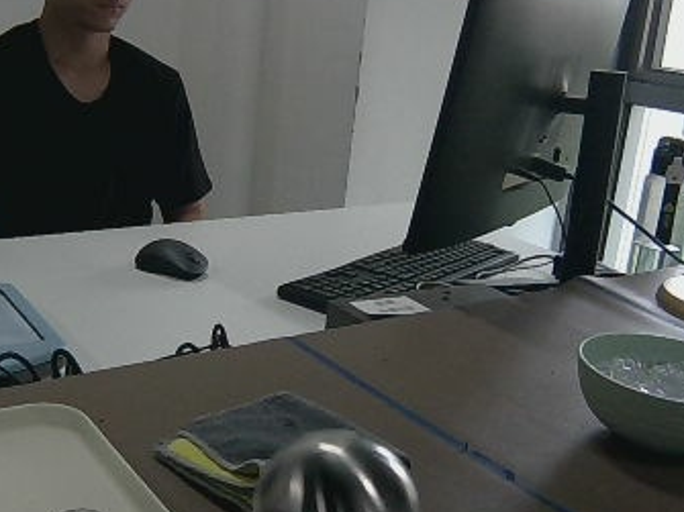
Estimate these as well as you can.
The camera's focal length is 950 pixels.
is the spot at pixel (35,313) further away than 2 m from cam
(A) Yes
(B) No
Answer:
(B) No
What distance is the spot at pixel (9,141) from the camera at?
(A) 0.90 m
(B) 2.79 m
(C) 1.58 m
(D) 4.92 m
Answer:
(C) 1.58 m
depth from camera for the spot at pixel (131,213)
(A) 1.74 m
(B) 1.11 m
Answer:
(A) 1.74 m
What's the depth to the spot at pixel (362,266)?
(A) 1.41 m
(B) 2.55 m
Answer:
(A) 1.41 m
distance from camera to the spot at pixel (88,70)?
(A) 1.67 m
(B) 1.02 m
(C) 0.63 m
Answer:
(A) 1.67 m
